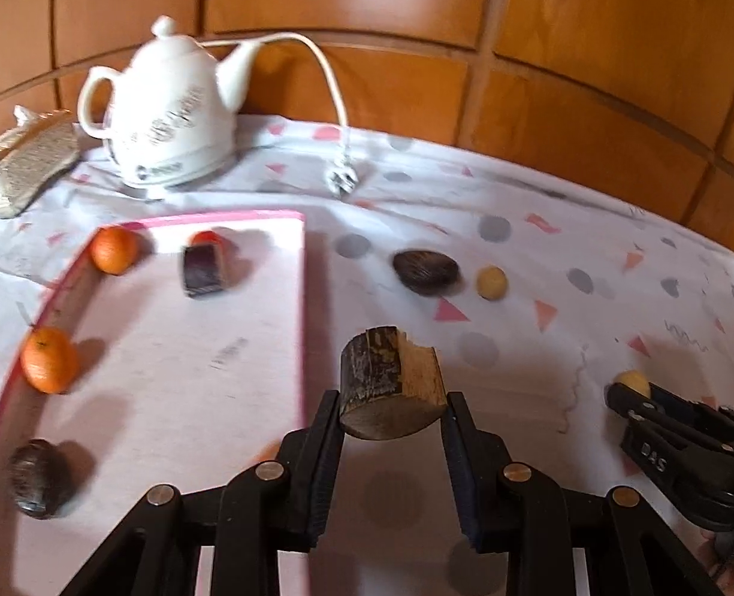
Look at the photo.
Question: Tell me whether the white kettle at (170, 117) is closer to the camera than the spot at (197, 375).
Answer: nope

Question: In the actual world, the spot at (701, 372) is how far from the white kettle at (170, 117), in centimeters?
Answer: 57.3

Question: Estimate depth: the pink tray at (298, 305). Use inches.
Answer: 8.5

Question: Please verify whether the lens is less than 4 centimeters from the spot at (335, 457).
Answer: nope

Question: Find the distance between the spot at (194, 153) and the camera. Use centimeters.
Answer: 33.7

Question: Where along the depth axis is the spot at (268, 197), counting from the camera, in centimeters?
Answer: 31.6

